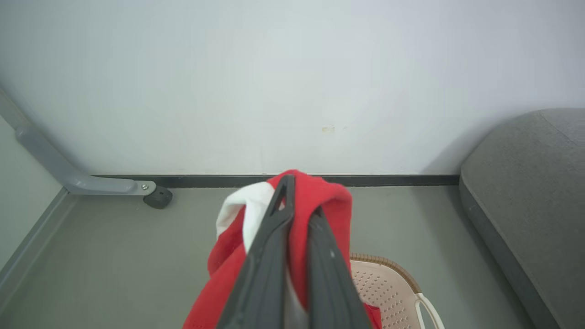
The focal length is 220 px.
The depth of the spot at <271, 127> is 505 mm.
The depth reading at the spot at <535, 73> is 438 mm.
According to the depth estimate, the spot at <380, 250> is 552 mm from the camera.
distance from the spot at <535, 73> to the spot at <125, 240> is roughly 988 mm
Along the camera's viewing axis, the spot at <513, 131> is 469 mm out.
